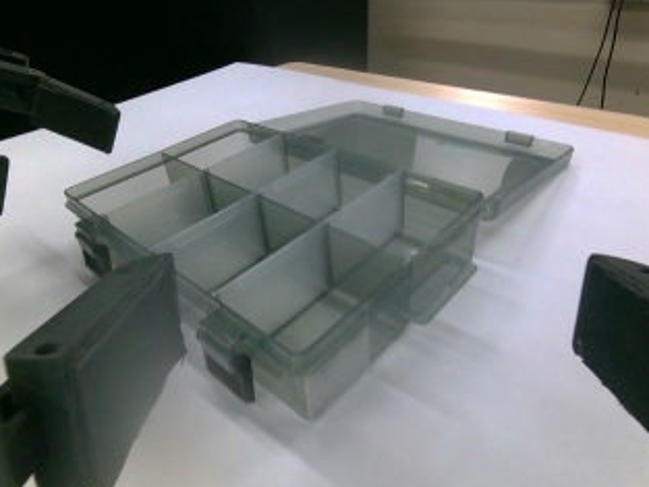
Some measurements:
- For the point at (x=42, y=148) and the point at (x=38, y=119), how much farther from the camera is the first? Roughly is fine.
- ~0.22 m
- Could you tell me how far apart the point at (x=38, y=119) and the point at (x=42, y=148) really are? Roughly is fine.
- ~0.26 m
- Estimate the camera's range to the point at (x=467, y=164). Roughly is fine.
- ~0.32 m
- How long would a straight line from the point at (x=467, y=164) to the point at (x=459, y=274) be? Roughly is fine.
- ~0.16 m
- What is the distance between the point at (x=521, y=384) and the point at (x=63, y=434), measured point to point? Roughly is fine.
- ~0.17 m
